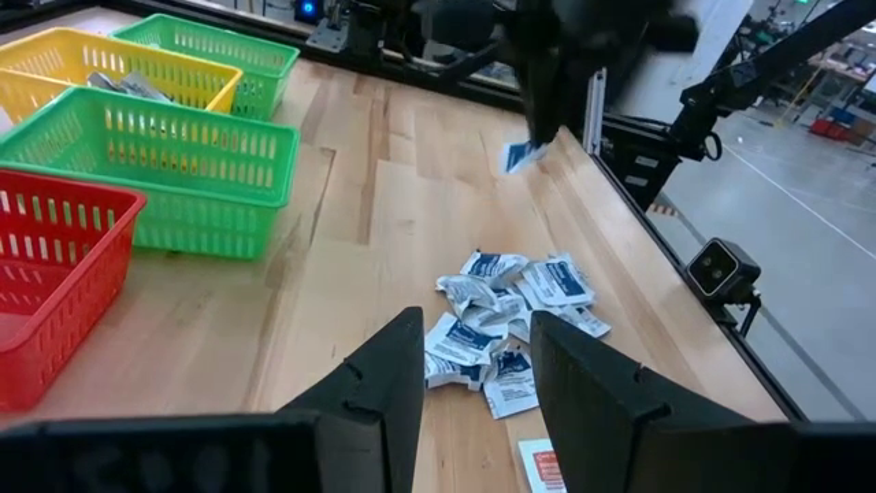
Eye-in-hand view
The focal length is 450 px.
Q: how do i move the hand so it points straight at the green bin @ column 208, row 162, left/right and up/down
I need it in inches. Tell me briefly.
A: I'd say 7.9 inches left and 0.0 inches up.
Q: How far does the arm still need to advance before the fingertips are even with the green bin @ column 208, row 162 (inches)? Tell me briefly.
A: I'd say 10.4 inches.
Q: how far forward must the claw go to be level with the white printed packet @ column 463, row 344
I need it in inches. Tell me briefly.
A: Close to 6.4 inches.
